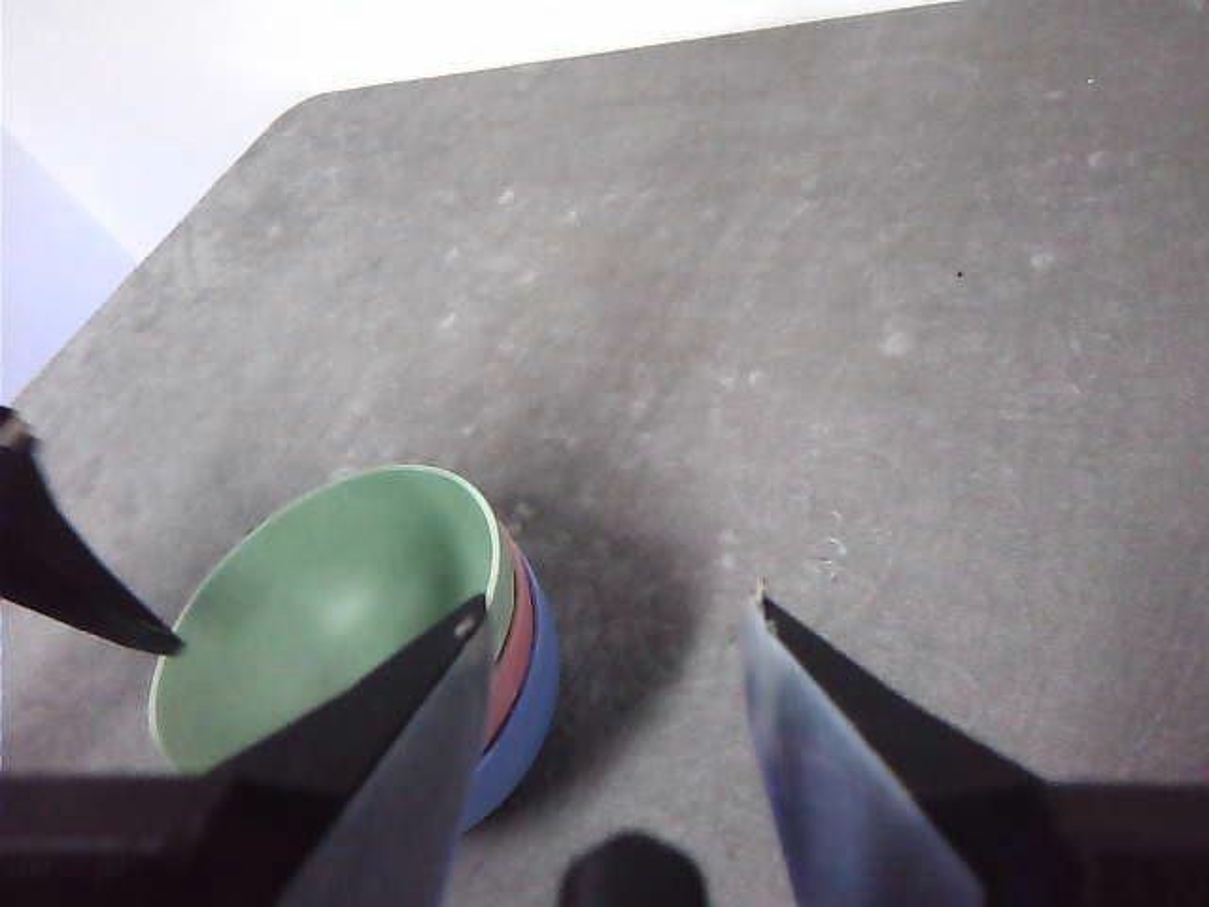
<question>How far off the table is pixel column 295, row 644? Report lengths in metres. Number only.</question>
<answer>0.07</answer>
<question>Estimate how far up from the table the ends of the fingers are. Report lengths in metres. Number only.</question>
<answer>0.24</answer>
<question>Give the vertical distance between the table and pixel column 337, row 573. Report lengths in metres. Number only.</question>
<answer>0.07</answer>
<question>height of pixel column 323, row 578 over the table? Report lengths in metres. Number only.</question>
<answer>0.07</answer>
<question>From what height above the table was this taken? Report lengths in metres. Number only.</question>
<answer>0.35</answer>
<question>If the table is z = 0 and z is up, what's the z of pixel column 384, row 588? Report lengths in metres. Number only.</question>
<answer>0.05</answer>
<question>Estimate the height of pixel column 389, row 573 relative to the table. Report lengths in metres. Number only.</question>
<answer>0.06</answer>
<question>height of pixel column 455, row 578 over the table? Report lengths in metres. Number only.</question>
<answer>0.05</answer>
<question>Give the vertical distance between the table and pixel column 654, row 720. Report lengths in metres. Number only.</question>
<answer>0.00</answer>
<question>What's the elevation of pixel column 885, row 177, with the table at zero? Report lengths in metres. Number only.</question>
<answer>0.00</answer>
